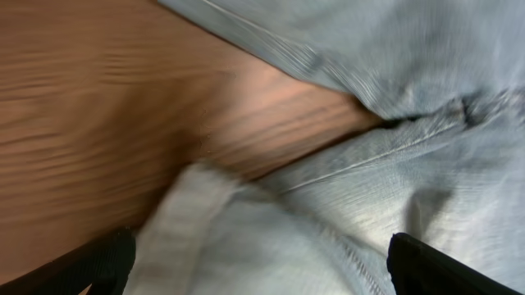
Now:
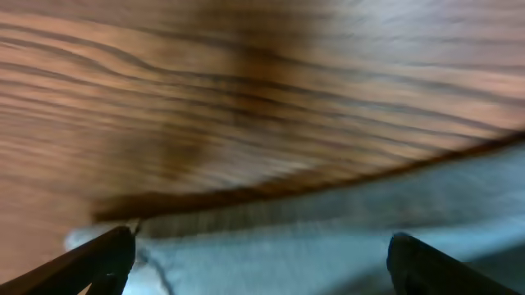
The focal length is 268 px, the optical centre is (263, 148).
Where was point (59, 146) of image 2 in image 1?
out of view
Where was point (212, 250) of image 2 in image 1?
out of view
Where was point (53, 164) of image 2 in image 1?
out of view
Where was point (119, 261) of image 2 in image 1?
on the gripper
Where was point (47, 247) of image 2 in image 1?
out of view
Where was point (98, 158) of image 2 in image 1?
out of view
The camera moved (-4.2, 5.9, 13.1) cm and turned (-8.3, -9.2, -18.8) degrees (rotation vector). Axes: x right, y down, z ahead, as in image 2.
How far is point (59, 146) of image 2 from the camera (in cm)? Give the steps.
In image 1: out of view, so can't triangulate
Estimated depth ≈ 12.0 cm
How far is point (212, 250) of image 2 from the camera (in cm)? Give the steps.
In image 1: out of view, so can't triangulate
Estimated depth ≈ 12.6 cm
